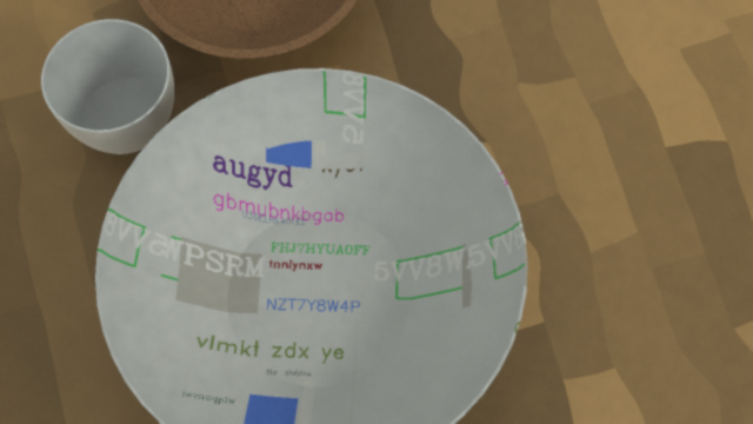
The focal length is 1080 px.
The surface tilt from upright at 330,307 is 90°.
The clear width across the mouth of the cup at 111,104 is 52 mm.
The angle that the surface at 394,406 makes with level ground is 44°.
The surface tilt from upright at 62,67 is 6°.
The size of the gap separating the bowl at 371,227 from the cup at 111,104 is 17 mm.
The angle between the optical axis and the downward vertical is 22°.
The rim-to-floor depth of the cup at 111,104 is 37 mm.
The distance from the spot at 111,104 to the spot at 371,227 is 133 mm.
